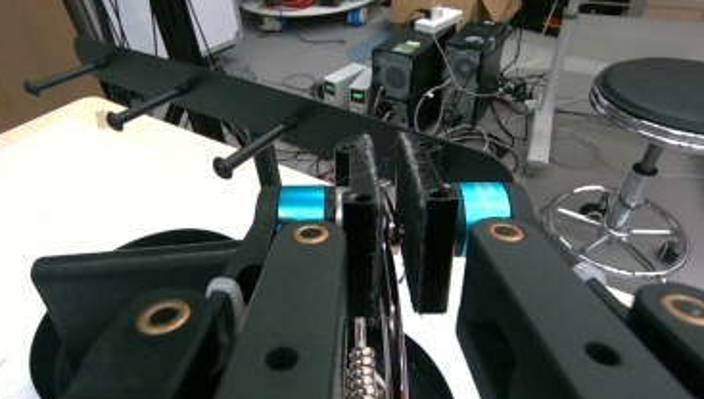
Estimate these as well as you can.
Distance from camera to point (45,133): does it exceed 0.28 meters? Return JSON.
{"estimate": true}
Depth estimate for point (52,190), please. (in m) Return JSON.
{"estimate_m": 0.446}
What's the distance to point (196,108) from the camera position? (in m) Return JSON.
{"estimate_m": 0.201}
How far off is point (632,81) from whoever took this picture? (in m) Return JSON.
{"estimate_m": 0.816}
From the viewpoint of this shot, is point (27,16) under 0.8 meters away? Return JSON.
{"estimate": false}
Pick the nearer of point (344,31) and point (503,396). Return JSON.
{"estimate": "point (503,396)"}
